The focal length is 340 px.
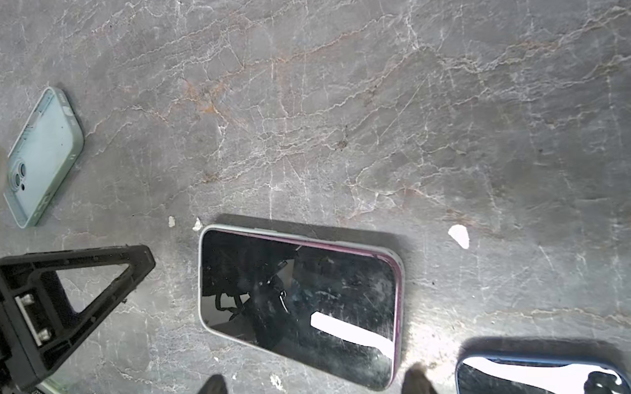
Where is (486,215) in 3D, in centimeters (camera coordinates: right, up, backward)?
(8.7, -0.9, -17.6)

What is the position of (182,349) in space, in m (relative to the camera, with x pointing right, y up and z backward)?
(-0.111, -0.120, -0.285)

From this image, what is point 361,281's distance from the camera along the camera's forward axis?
200mm

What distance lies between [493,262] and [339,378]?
11.7 cm

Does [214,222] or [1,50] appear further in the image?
[1,50]

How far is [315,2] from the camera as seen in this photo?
0.215 metres

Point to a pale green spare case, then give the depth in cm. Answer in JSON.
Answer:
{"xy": [43, 157], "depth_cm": 36.9}

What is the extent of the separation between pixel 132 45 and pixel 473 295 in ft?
1.049

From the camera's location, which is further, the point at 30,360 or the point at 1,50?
the point at 1,50

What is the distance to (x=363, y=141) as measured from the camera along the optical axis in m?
0.205

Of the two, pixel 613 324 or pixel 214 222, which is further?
pixel 214 222

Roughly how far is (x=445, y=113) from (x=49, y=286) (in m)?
0.249

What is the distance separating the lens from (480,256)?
178 millimetres

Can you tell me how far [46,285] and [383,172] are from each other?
0.207 m

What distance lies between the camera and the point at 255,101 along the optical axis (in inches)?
9.43

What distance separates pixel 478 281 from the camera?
0.179m

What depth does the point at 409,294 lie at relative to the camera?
0.643 ft

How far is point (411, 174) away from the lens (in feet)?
0.631
